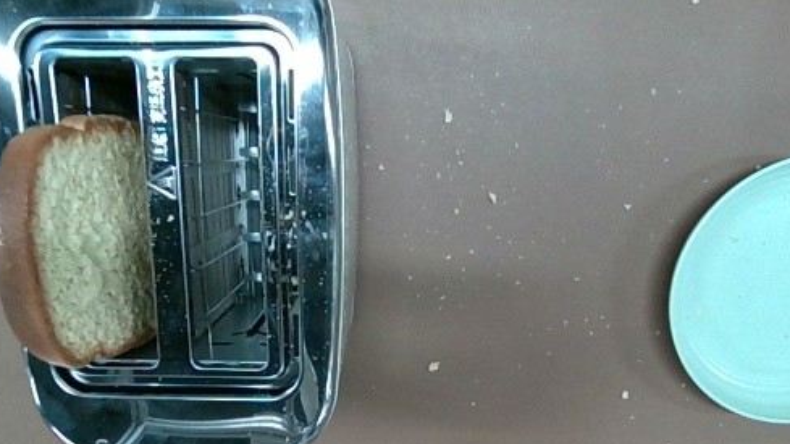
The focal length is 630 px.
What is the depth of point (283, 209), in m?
0.273
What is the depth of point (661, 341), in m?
0.474
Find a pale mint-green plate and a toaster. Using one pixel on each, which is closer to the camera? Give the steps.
Pale mint-green plate: at (774, 301), depth ~ 46.2 cm
Toaster: at (186, 26), depth ~ 25.5 cm
Depths: 25.5 < 46.2
Closer to the camera: toaster
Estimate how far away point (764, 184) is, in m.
0.439
